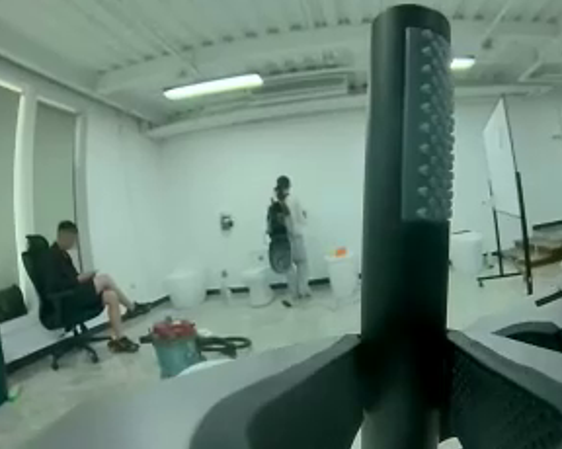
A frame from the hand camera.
What's the z-distance of the point at (475, 188) from the camera? Reply in plain English. Close to 3.63 metres.
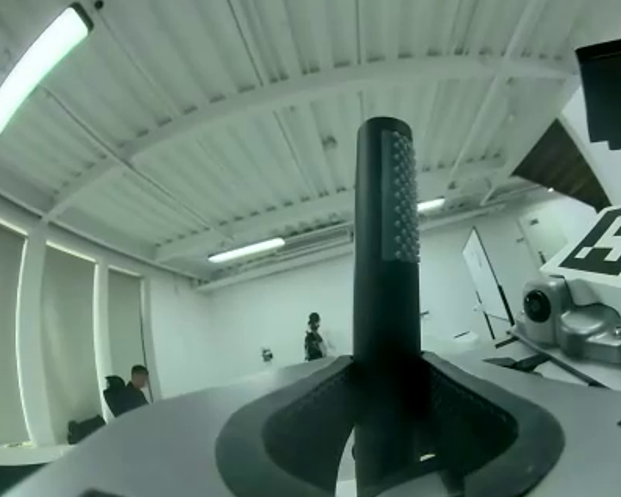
What's the z-distance of the point at (274, 107) from the camera? Reply in plain English. Close to 1.57 metres.
